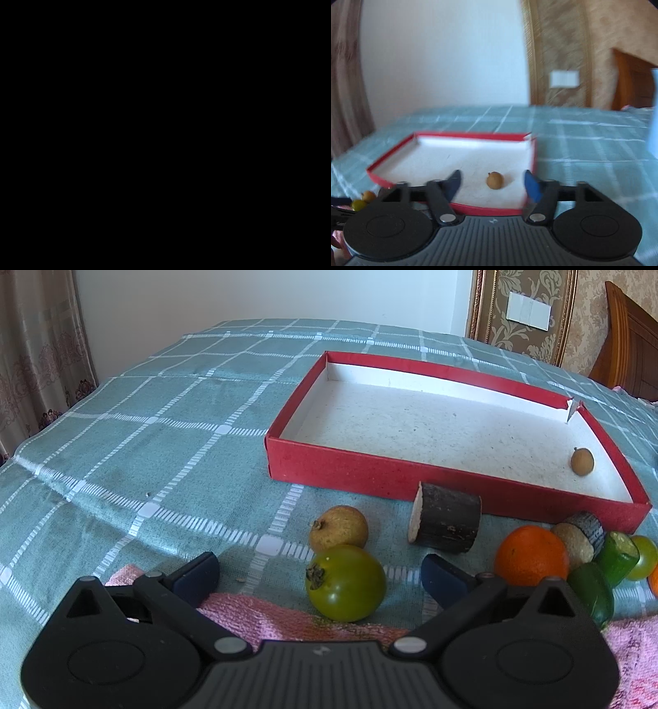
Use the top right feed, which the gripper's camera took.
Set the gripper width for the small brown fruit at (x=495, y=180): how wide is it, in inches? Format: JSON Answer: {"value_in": 1.1}
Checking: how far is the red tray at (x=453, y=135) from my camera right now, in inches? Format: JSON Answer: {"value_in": 14.4}
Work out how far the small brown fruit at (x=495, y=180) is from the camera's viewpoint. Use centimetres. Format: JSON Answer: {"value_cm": 22.2}
